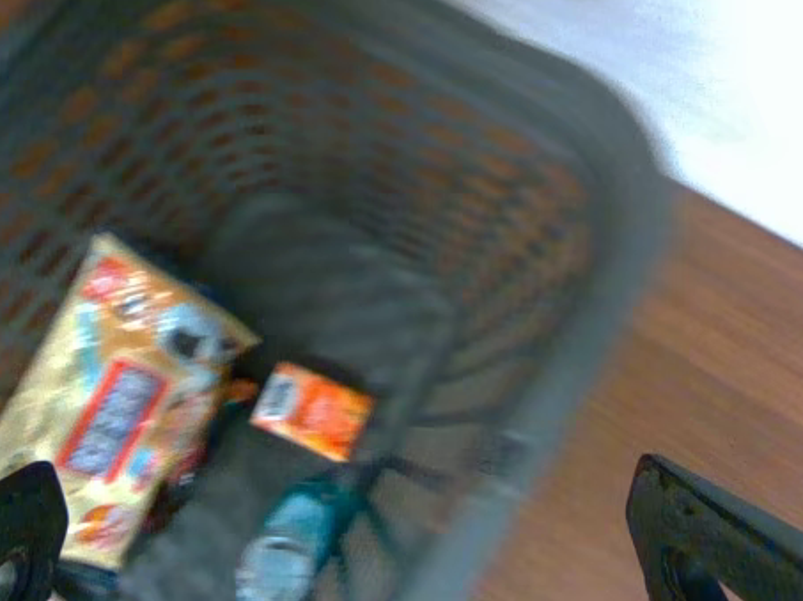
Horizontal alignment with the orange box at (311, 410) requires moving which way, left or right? left
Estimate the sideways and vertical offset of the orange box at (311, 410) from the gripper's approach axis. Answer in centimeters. left 2.9, then down 20.0
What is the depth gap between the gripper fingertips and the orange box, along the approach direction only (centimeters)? 27.4
